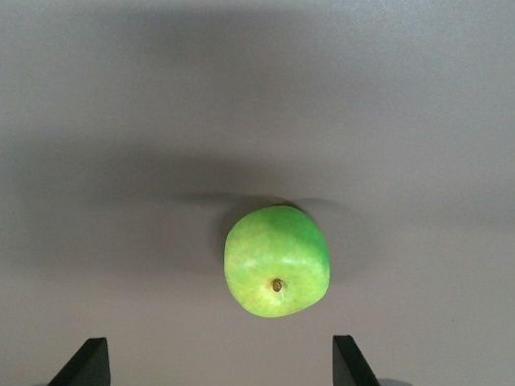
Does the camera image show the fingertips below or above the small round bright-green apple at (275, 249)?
below
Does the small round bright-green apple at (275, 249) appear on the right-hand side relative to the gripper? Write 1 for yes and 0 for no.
1
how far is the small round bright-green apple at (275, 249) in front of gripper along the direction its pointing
99 mm
